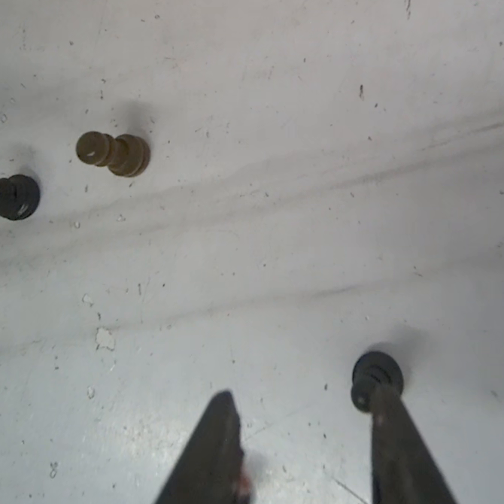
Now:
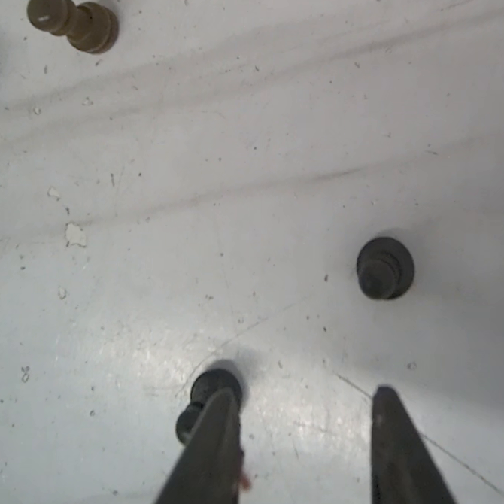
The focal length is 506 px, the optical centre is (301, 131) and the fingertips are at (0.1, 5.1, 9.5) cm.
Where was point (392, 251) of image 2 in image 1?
[383, 366]
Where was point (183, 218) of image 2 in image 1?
[201, 326]
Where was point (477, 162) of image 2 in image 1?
[456, 285]
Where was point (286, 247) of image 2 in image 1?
[291, 357]
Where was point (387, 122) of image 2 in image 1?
[378, 245]
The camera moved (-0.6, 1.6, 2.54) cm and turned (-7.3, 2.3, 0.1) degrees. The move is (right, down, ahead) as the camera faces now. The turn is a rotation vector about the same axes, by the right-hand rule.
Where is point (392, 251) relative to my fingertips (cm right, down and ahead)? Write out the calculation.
Same point in image 1: (383, 366)
Lens distortion: small, but non-square pixels can throw off triangulation
Depth ≈ 13.7 cm
Right of the camera ≈ 2.5 cm
Down from the camera ≈ 3.0 cm
From the fingertips = (right, down, depth) − fingertips = (2.5, 3.0, 13.7) − (0.1, 5.1, 9.5) = (2.4, -2.1, 4.2) cm
Would the fingertips close on that exact spot? no
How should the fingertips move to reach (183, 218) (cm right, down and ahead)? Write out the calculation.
Same point in image 1: (201, 326)
Lens distortion: small, but non-square pixels can throw off triangulation
Depth ≈ 15.8 cm
Right of the camera ≈ -3.7 cm
Down from the camera ≈ 2.5 cm
From the fingertips = (right, down, depth) − fingertips = (-3.7, 2.5, 15.8) − (0.1, 5.1, 9.5) = (-3.8, -2.6, 6.3) cm
Would the fingertips close on that exact spot? no
